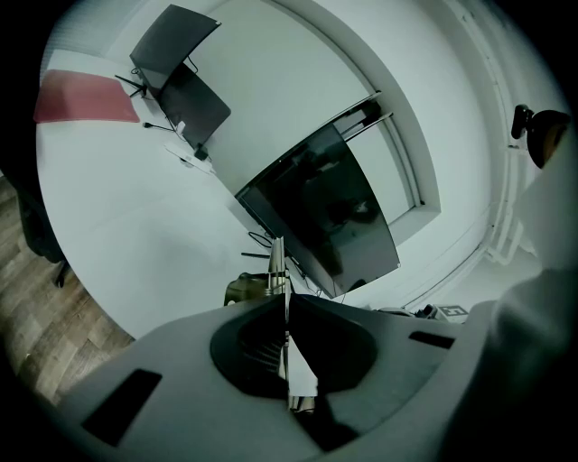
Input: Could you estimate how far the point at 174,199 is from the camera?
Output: 31.9cm
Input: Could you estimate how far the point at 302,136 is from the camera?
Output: 64.6cm
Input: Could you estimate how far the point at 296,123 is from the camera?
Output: 61.3cm
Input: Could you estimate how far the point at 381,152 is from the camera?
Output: 69.1cm
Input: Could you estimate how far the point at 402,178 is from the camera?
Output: 75.0cm
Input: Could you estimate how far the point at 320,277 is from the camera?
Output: 54.6cm
